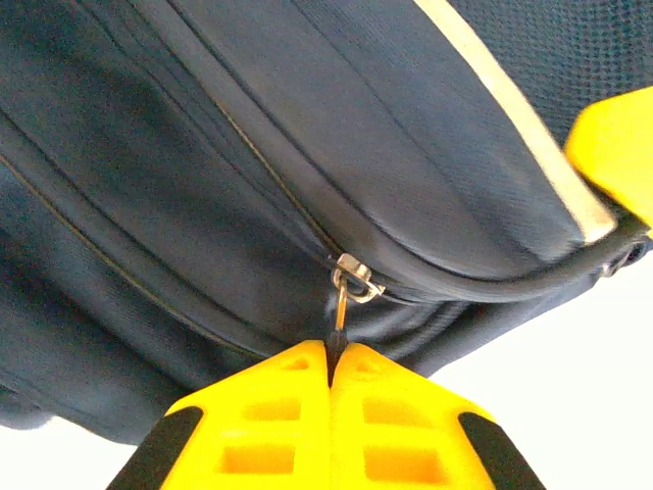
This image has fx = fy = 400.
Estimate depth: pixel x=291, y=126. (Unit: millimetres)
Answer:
In this image, the depth of pixel x=291, y=126 is roughly 89 mm.
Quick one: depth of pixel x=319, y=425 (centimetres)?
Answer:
From where the picture was taken, pixel x=319, y=425 is about 6.0 cm away.
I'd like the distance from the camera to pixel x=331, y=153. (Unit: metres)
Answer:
Pixel x=331, y=153 is at a depth of 0.089 m.
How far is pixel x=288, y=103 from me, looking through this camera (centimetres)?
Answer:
The depth of pixel x=288, y=103 is 8.9 cm.
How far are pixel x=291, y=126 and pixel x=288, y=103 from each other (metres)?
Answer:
The distance of pixel x=291, y=126 from pixel x=288, y=103 is about 0.005 m.
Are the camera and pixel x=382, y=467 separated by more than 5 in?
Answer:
no
